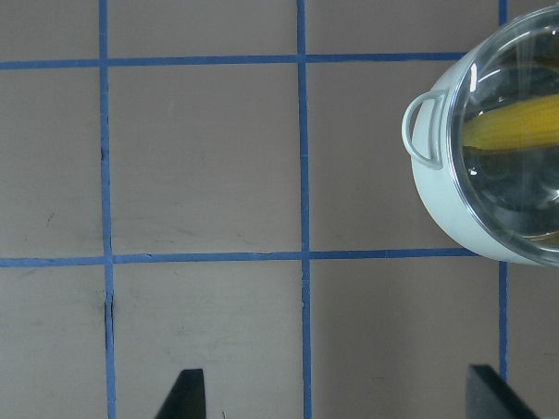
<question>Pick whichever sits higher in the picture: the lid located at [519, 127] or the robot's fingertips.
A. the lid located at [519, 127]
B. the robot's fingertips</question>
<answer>A</answer>
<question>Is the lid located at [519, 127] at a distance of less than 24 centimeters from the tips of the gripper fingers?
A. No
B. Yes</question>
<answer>A</answer>
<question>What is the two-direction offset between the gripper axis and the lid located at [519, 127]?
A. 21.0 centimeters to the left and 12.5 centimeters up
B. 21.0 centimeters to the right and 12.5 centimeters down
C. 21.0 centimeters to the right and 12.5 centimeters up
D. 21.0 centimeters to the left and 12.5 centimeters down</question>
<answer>C</answer>
